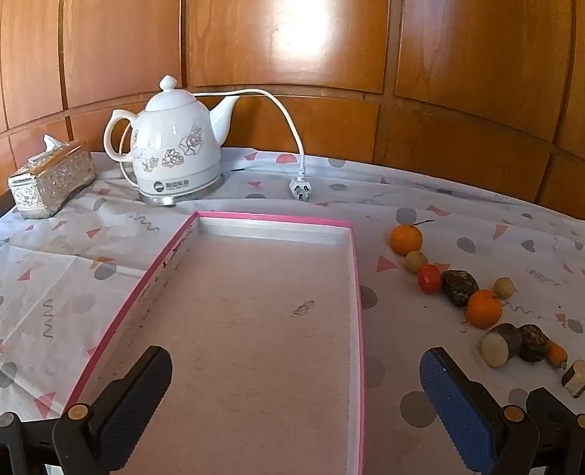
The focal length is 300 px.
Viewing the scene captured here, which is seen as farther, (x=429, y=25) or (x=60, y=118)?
(x=60, y=118)

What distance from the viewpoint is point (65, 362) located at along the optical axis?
185 mm

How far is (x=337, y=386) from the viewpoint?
0.19m

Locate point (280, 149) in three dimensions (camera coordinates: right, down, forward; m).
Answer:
(-0.023, -0.167, 0.549)

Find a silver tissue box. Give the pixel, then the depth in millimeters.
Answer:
[53, 177], 408 millimeters

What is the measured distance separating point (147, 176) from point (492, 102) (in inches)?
23.87

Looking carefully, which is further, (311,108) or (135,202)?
(311,108)

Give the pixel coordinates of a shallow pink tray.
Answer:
(352, 292)

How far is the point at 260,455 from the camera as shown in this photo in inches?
5.72

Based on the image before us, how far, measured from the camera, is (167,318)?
23.7cm

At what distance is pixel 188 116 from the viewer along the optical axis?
0.39 metres

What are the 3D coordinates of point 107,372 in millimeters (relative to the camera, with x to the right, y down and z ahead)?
(-139, 97, 174)

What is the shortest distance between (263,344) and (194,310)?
2.79 inches

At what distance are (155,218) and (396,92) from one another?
1.445 feet

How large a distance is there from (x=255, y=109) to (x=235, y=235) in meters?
0.29

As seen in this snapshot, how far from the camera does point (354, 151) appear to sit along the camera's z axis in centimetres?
52.9

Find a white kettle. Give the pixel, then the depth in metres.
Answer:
(174, 150), 0.391 metres

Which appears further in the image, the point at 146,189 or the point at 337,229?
the point at 146,189

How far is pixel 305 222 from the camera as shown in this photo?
33.8 centimetres

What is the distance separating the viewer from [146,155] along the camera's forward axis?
1.280ft
